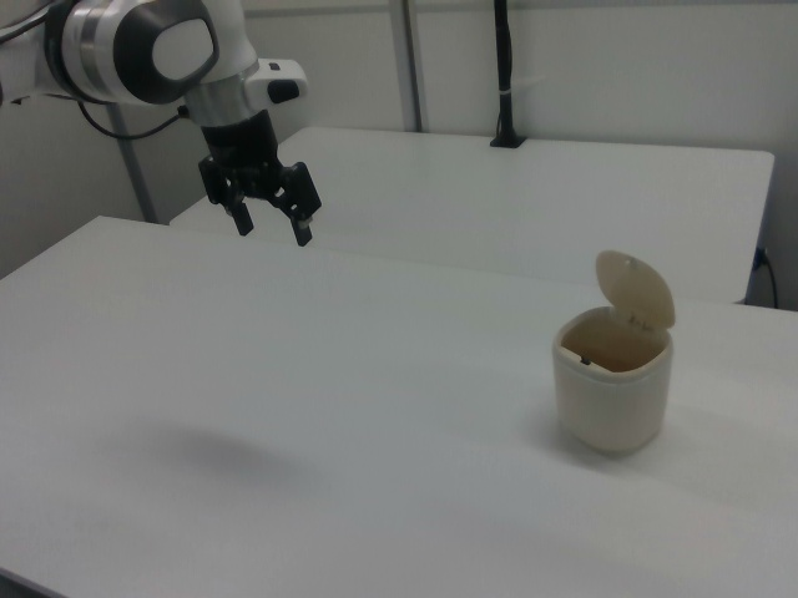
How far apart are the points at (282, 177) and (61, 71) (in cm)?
24.4
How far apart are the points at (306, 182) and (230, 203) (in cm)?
11.8
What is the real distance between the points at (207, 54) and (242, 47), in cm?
6.6
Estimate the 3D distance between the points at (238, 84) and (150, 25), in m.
0.124
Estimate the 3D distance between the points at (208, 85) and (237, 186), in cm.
13.8
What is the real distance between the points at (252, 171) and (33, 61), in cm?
24.4
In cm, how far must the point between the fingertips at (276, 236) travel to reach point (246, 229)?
4.4
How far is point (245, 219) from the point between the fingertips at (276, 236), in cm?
4.7
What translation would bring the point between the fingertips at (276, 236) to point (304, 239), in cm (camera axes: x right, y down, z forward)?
3.9, 0.7, -3.5
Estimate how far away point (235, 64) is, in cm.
76.4
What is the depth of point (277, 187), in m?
0.870
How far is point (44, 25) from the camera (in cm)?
70.3
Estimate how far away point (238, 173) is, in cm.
86.9
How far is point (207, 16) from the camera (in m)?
0.713
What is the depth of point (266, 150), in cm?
83.1
